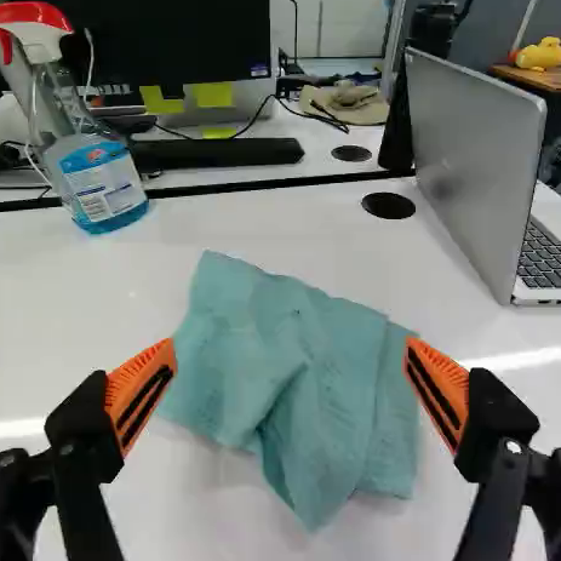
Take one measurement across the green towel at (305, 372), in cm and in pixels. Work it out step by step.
Real span ≈ 17.4 cm
Endpoints: (269, 482), (331, 298)
Span in the image = √((331 − 269)² + (482 − 298)²) = 194 px
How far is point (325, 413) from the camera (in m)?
0.210
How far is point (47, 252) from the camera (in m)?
0.406
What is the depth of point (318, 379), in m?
0.220
